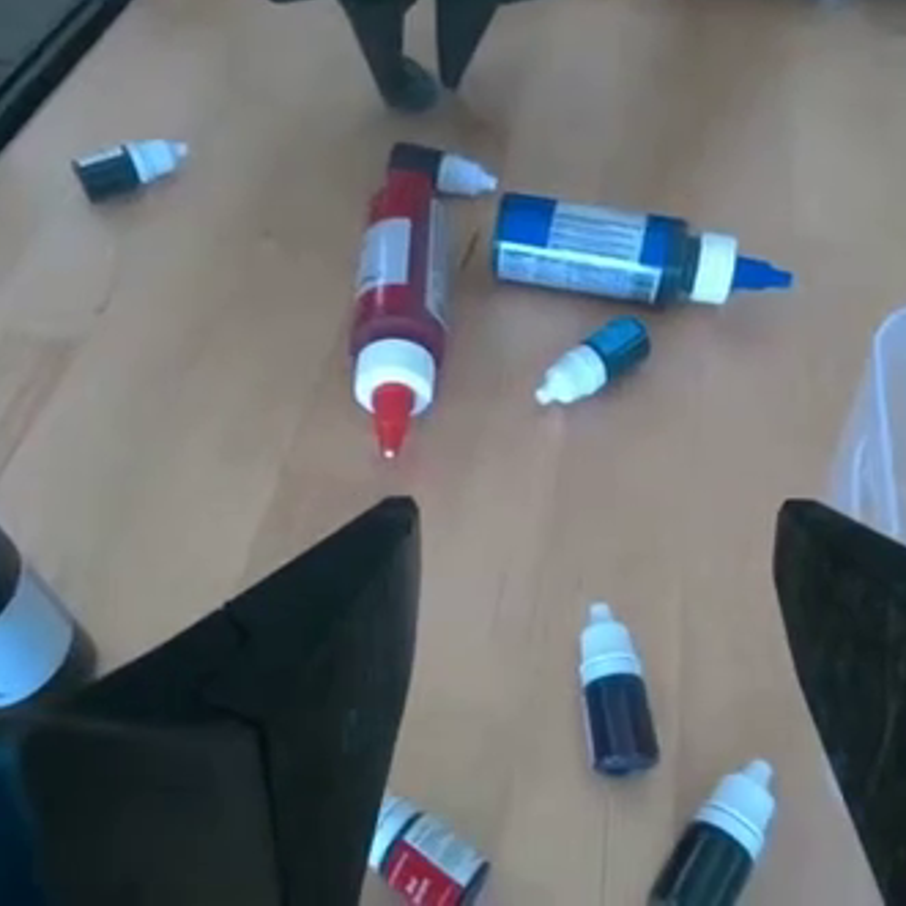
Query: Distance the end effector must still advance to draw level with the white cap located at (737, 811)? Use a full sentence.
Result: The axial distance from the jaws to the white cap located at (737, 811) is 8.5 centimeters.
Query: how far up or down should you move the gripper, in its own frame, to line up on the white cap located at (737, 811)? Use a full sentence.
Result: For the arm to point straight at the white cap located at (737, 811), its up/down shift in the gripper's frame is 12.3 centimeters down.
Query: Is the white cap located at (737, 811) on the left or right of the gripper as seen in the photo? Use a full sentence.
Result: With the gripper as reference, the white cap located at (737, 811) sits to the right.
